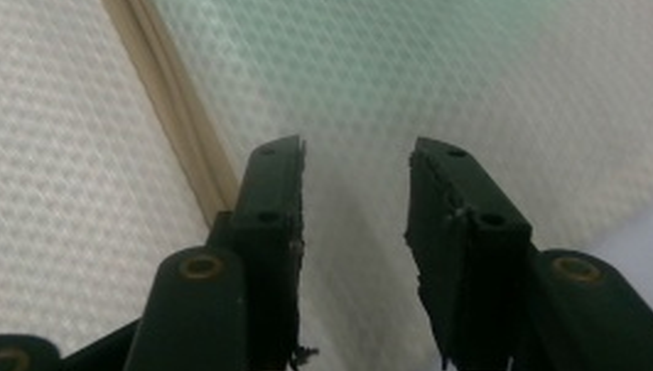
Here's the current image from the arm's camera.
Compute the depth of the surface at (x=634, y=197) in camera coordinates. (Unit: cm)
~14.6 cm
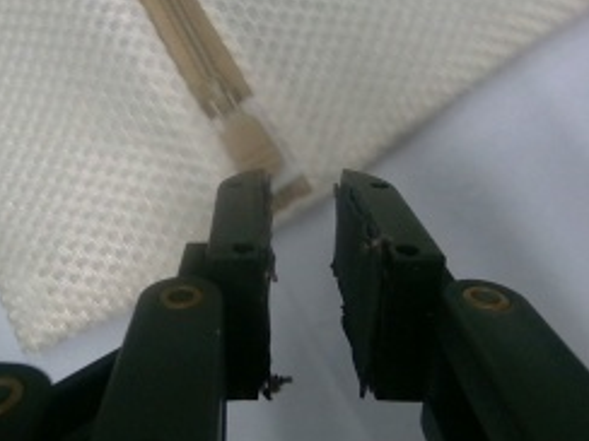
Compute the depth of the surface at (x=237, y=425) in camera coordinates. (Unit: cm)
~14.1 cm
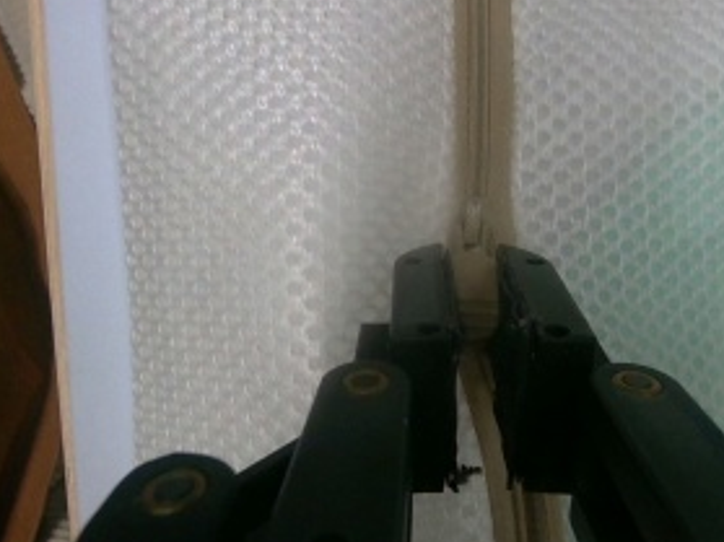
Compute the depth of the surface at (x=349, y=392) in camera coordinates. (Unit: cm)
~6.9 cm
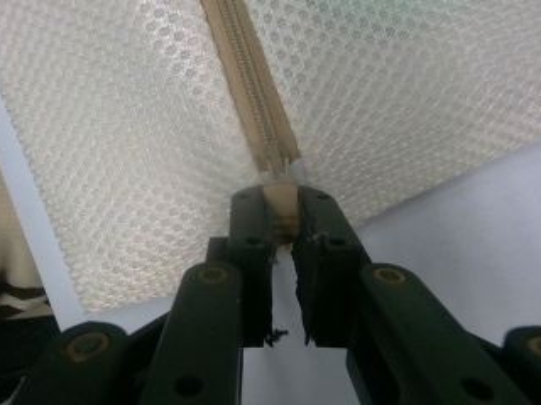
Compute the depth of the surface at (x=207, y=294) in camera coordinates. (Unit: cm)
~6.7 cm
